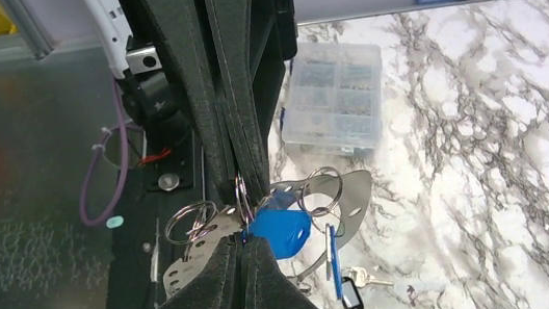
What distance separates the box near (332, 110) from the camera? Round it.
Approximately 59 centimetres
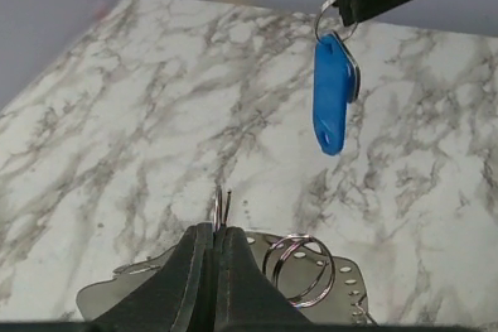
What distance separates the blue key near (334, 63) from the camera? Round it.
Approximately 16 centimetres
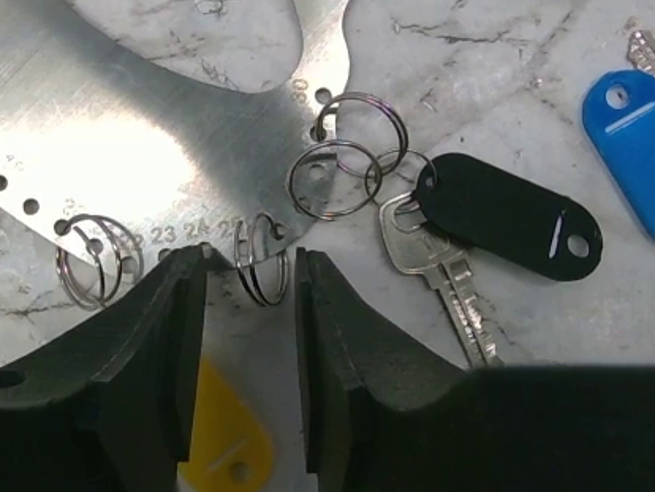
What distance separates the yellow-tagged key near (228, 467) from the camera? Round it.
Approximately 15 centimetres
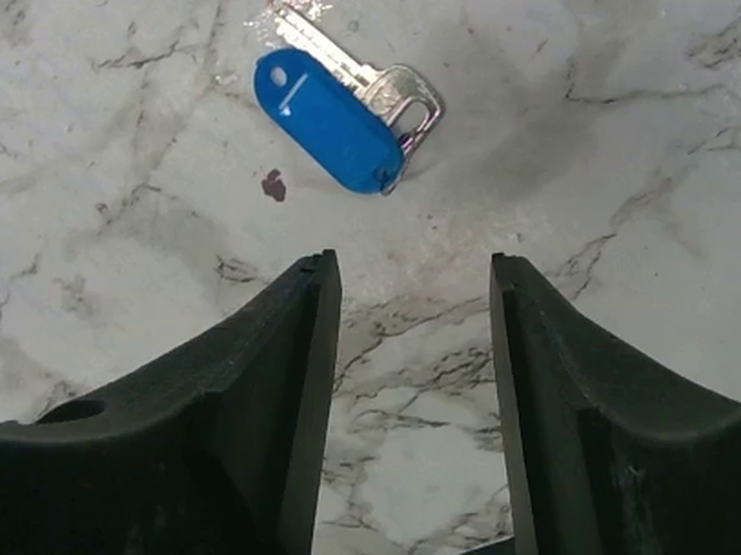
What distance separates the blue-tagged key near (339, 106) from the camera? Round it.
Approximately 19 centimetres
